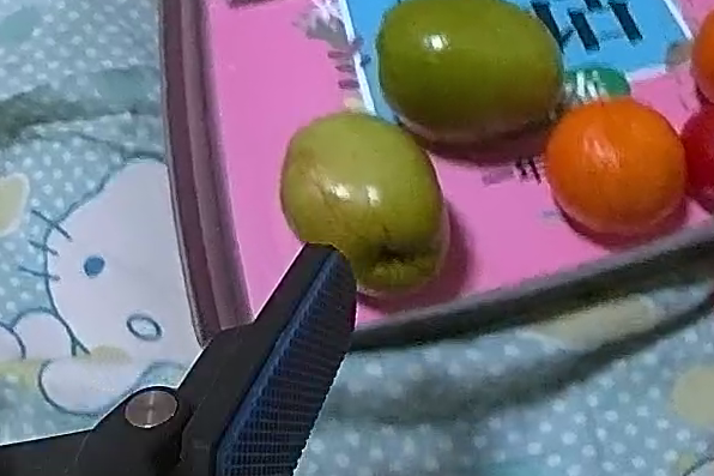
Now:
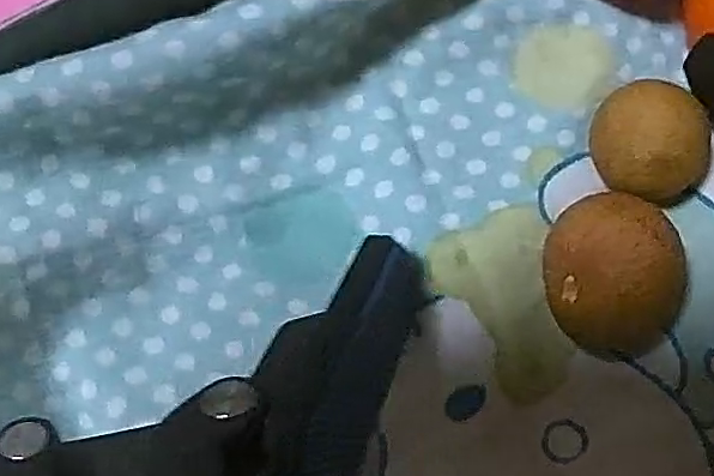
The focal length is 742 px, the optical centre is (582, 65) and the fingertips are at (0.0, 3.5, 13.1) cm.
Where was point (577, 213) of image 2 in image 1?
out of view
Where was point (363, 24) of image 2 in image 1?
[578, 359]
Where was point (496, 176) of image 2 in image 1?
[652, 471]
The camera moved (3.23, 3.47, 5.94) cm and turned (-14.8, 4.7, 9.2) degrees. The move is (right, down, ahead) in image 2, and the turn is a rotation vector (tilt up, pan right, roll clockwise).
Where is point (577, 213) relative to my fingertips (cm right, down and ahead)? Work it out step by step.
Same point in image 1: out of view, so can't triangulate
Depth: about 12.5 cm
Right of the camera = (x - centre x) * depth / focal length = (577 - 582) * 12.5 / 742 = -0.1 cm
Down from the camera = (y - centre y) * depth / focal length = (213 - 65) * 12.5 / 742 = 2.5 cm
Offset = (right, down, depth) - fingertips = (-0.1, 2.5, 12.5) - (0.0, 3.5, 13.1) = (-0.1, -1.0, -0.6) cm
If I closed now, would that point be between the fingertips? maybe
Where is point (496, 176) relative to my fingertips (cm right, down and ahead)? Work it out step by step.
Same point in image 1: (652, 471)
Lens distortion: too large to triangulate
Depth: about 13.5 cm
Right of the camera = (x - centre x) * depth / focal length = (496 - 582) * 13.5 / 742 = -1.6 cm
Down from the camera = (y - centre y) * depth / focal length = (176 - 65) * 13.5 / 742 = 2.0 cm
Offset = (right, down, depth) - fingertips = (-1.6, 2.0, 13.5) - (0.0, 3.5, 13.1) = (-1.6, -1.5, 0.4) cm
If I closed now, would that point be between the fingertips? maybe
